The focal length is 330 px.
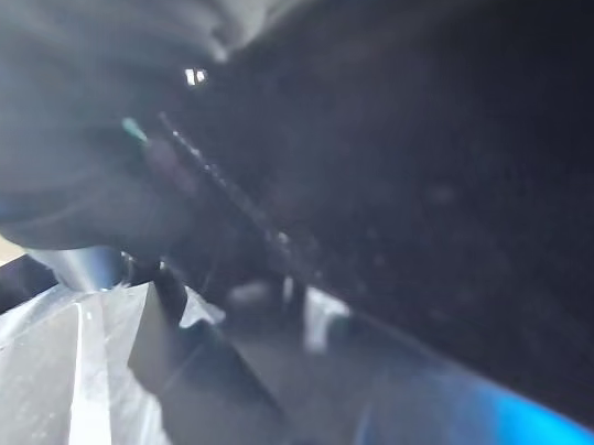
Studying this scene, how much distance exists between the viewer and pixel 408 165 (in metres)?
0.064

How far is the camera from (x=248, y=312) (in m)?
0.073

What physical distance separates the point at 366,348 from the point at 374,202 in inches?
1.13

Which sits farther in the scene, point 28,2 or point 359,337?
point 359,337

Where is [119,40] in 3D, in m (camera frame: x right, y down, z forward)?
(-0.023, -0.024, 0.042)

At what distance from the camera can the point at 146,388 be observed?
0.065 meters

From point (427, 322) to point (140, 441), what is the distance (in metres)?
0.057

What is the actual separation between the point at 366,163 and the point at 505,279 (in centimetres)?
3.2

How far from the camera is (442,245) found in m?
0.063

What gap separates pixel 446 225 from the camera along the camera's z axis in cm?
6.3

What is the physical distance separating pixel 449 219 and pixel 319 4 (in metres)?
0.042

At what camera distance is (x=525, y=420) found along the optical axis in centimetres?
5.3

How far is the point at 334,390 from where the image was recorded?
0.197 feet

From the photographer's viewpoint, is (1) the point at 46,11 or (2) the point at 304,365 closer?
(1) the point at 46,11

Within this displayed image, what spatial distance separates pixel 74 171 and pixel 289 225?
0.136 ft

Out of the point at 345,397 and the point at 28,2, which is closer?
the point at 28,2

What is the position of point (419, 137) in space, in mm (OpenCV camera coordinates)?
(22, -16, 63)

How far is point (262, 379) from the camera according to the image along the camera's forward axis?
0.064 meters

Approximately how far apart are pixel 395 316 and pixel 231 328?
1.38 inches

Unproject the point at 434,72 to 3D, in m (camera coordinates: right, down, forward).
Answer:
(0.023, -0.026, 0.059)

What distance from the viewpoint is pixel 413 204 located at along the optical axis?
0.212 feet
